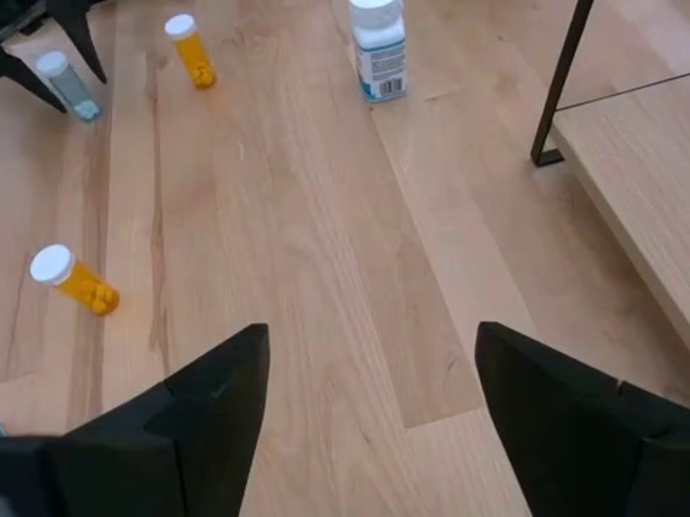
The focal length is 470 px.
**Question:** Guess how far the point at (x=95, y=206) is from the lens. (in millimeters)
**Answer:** Estimated at 385 mm.

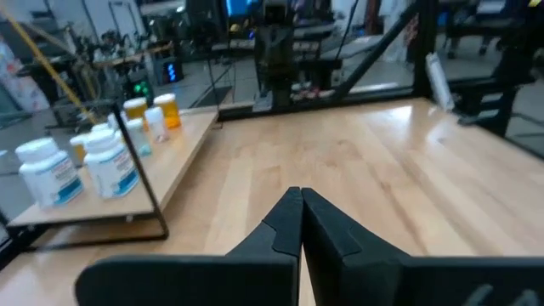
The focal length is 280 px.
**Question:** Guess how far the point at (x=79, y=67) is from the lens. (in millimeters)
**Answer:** Estimated at 4059 mm.

